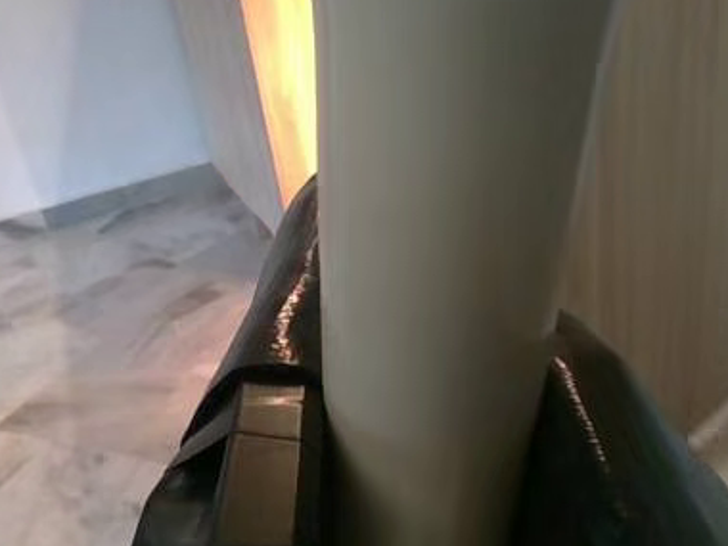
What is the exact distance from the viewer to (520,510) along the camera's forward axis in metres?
0.07

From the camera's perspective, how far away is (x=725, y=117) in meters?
0.76

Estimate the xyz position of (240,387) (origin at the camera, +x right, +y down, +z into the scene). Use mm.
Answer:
(-11, 10, 68)

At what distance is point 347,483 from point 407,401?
0.01 meters

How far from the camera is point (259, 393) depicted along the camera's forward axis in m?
0.07

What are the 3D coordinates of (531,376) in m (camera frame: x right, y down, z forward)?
(0.014, 0.009, 0.066)

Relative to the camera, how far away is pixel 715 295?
83.3 centimetres

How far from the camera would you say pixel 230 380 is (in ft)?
0.23

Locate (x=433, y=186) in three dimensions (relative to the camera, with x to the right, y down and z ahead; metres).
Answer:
(0.005, -0.006, 0.058)

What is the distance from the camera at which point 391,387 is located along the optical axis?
6.4 centimetres

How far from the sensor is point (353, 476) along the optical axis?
71mm

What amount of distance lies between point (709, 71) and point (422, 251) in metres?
0.78

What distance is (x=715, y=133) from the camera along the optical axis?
0.76m

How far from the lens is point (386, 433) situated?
6.7cm

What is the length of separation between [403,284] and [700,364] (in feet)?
2.92
